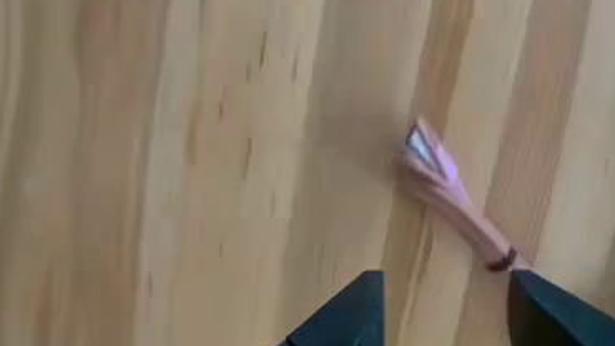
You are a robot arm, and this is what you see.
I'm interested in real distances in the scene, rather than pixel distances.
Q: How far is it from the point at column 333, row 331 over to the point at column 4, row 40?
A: About 0.194 meters apart.
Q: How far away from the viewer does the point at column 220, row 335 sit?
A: Its depth is about 0.249 meters.
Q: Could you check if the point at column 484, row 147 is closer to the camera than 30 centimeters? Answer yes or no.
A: yes
